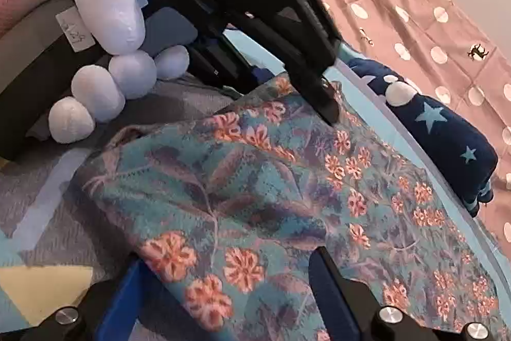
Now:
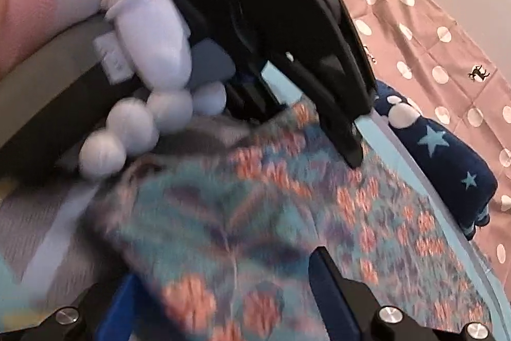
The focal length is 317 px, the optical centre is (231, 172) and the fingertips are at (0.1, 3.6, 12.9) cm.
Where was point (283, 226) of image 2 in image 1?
[262, 184]
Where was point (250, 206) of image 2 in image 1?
[228, 165]
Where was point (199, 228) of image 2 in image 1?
[179, 187]
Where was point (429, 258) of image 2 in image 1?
[427, 229]
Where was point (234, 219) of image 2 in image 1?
[212, 178]
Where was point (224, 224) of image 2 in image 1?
[204, 183]
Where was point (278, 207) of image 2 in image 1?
[256, 167]
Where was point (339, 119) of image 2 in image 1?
[308, 74]
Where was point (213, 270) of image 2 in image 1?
[193, 226]
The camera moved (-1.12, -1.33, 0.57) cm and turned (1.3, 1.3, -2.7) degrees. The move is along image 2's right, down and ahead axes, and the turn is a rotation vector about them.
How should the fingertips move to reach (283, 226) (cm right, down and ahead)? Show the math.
Same point in image 1: (262, 184)
Lens distortion: small
With the camera's turn undone = (262, 184) rotated by (-1.3, -1.3, 2.7) degrees = (254, 192)
Shift in y = 192 - 226 = -34 px
Pixels from centre = 192 - 172 = 20 px
Depth = (focal length × move down - pixels from centre × move ahead) / shift = (317 × (-1.33) - 20 × 0.57) / (-34) = (-421.61 - 11.4) / (-34) = -433.01 / (-34) = 12.7 cm
Right of the camera = (x - centre x) × depth / focal length = (283 - 231) × 12.7 / 317 = 2.1 cm
Down from the camera = (y - centre y) × depth / focal length = (226 - 172) × 12.7 / 317 = 2.2 cm
Offset = (right, down, depth) - fingertips = (2.1, 2.2, 12.7) - (0.1, 3.6, 12.9) = (2.0, -1.4, -0.2) cm
Between the fingers? maybe
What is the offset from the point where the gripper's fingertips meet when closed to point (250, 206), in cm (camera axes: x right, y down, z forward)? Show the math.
Same point in image 1: (228, 165)
Lens distortion: small
With the camera's turn undone = (228, 165) rotated by (-1.3, -1.3, 2.7) degrees = (221, 172)
Shift in y = 172 - 206 = -34 px
Pixels from centre = 172 - 172 = 0 px
Depth = (focal length × move down - pixels from centre × move ahead) / shift = (317 × (-1.33) - 0 × 0.57) / (-34) = (-421.61 - 0) / (-34) = -421.61 / (-34) = 12.4 cm
Right of the camera = (x - centre x) × depth / focal length = (250 - 231) × 12.4 / 317 = 0.7 cm
Down from the camera = (y - centre y) × depth / focal length = (206 - 172) × 12.4 / 317 = 1.3 cm
Offset = (right, down, depth) - fingertips = (0.7, 1.3, 12.4) - (0.1, 3.6, 12.9) = (0.6, -2.3, -0.5) cm
Between the fingers? no
